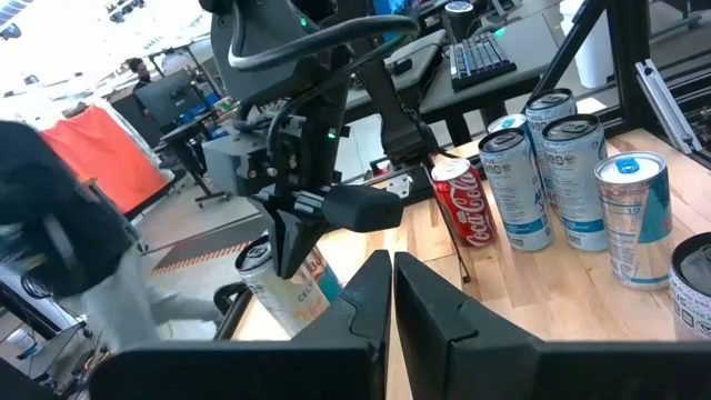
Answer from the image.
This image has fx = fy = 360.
Let me know the depth of the point at (112,122). Tell me briefly. -> About 5.20 m from the camera.
I'd like the distance from the camera to the point at (682,60). Tell me briefly. -> Somewhere near 2.40 m.
Work out which of the point at (131,136) and the point at (648,223) is closer to the camera. Tell me briefly. -> The point at (648,223) is nearer.
Compute the depth of the point at (176,249) in camera coordinates. Tell me briefly. -> Roughly 3.82 m.
